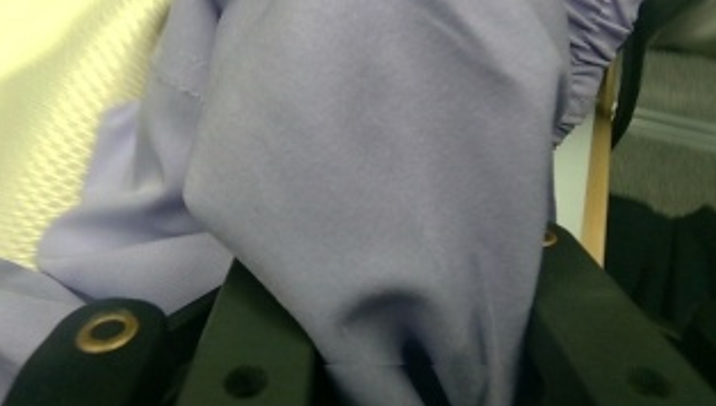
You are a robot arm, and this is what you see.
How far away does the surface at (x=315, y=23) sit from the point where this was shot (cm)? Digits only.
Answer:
5.9
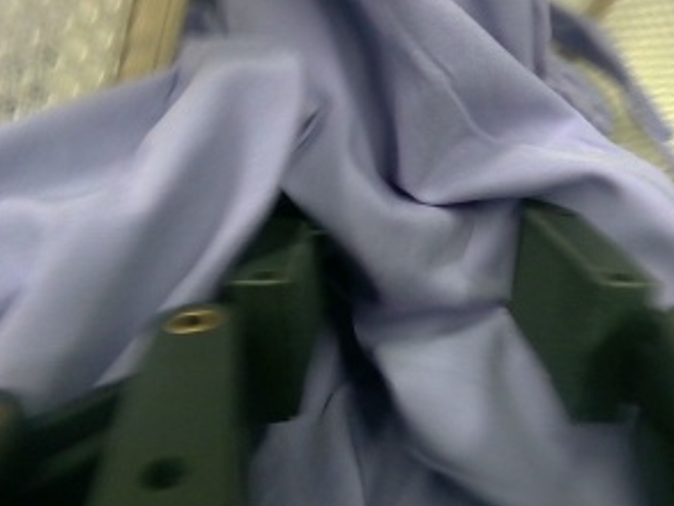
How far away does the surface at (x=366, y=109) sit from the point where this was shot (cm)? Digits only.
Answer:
9.1
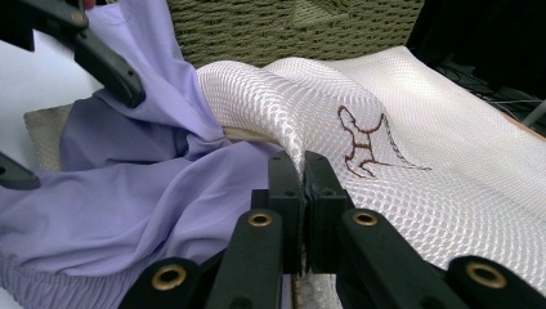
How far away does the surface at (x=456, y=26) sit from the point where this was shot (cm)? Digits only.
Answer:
160.0
